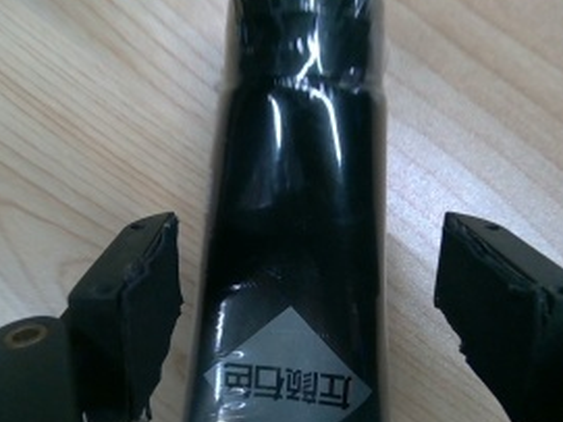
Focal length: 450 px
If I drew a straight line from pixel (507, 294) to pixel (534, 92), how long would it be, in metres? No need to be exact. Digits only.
0.08
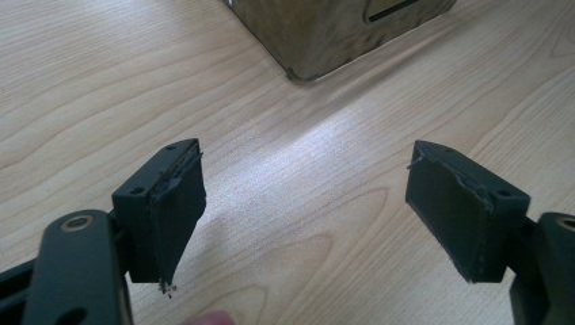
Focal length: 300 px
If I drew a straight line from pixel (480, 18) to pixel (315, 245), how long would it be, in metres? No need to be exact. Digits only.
0.22
